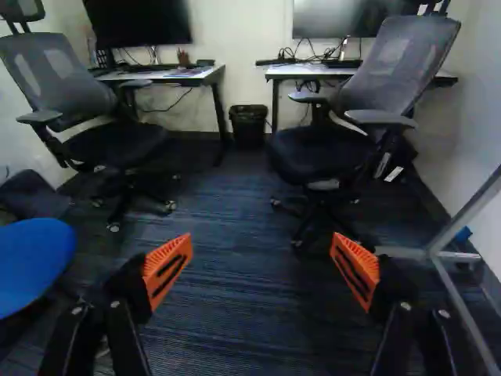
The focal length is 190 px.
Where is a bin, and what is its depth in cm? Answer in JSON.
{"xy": [249, 125], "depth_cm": 178.9}
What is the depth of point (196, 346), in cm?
77.0
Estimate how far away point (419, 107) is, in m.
1.442
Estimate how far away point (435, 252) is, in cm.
91.3
